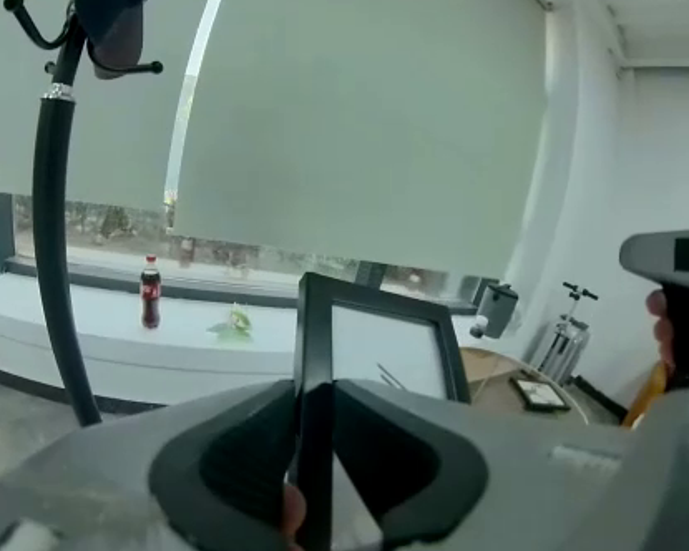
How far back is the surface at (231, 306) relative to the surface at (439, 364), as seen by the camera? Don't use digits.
seventy-seven centimetres
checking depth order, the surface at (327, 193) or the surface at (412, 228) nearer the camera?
the surface at (327, 193)
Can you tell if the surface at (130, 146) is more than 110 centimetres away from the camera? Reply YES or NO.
NO
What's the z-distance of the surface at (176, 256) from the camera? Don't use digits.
eighty-seven centimetres
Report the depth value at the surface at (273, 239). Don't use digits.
eighty-three centimetres
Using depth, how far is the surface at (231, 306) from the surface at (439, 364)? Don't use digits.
ninety-one centimetres
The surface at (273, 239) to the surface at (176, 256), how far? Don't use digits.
forty-three centimetres
